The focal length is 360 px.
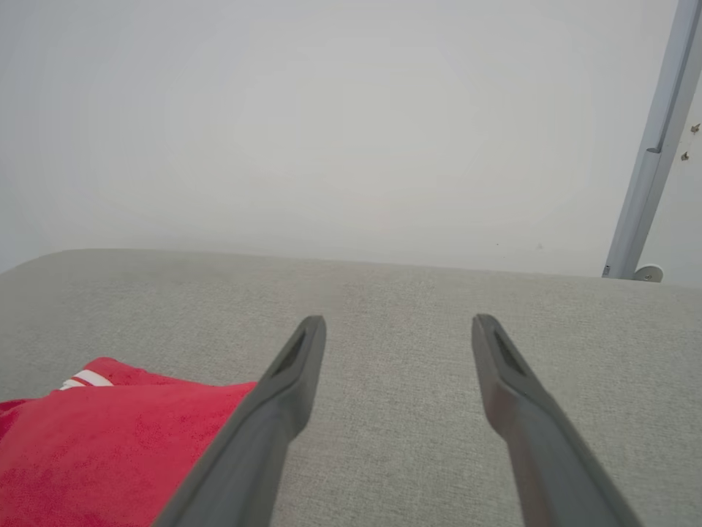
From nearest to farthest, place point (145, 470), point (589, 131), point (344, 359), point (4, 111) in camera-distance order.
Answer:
point (145, 470), point (344, 359), point (589, 131), point (4, 111)

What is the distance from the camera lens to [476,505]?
0.683 feet

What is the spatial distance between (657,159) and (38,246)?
122.1cm

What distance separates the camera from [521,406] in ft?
0.24

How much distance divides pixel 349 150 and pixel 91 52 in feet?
1.38

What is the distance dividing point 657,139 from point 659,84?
0.251 ft

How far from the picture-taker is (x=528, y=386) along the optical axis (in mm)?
77

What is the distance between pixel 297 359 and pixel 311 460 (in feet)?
0.64

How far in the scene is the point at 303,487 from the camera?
236mm

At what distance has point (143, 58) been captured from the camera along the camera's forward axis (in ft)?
1.84

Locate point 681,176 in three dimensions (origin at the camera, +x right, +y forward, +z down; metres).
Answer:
(0.489, 0.475, -0.129)

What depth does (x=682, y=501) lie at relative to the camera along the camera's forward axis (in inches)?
7.41

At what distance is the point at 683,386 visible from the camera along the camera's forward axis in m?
0.25

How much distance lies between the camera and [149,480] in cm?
21.7

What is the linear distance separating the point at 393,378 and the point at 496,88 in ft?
1.33

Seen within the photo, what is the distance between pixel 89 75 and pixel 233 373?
1.874ft

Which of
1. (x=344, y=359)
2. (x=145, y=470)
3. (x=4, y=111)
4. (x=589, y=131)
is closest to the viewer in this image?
(x=145, y=470)

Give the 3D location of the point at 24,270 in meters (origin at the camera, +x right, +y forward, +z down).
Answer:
(-0.515, 0.608, 0.011)

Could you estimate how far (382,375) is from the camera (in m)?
0.30

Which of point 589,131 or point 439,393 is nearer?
point 439,393

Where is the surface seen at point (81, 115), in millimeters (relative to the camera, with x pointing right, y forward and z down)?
(-455, 644, -251)

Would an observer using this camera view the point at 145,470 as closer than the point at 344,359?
Yes

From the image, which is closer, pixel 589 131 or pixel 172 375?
pixel 172 375
